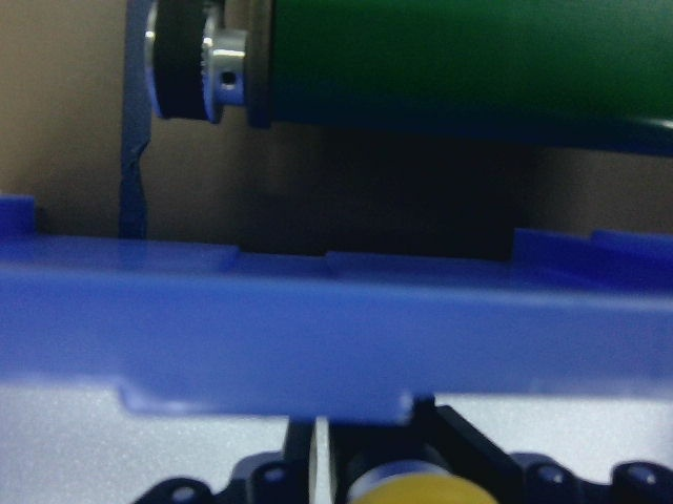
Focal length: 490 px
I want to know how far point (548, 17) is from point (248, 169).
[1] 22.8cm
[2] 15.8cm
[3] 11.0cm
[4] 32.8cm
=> [3] 11.0cm
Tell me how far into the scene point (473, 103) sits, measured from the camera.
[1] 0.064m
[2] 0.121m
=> [2] 0.121m
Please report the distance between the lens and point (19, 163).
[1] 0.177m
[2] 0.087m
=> [1] 0.177m
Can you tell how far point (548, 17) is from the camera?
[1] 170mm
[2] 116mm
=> [2] 116mm
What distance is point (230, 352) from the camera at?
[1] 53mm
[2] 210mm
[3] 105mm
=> [1] 53mm
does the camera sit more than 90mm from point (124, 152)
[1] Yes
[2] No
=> [1] Yes
